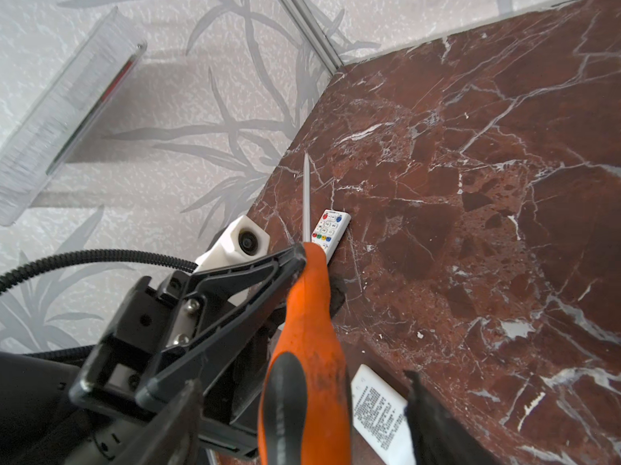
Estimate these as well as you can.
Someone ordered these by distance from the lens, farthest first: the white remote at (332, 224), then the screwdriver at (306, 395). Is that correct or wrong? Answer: correct
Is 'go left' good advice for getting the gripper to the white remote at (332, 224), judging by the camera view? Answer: no
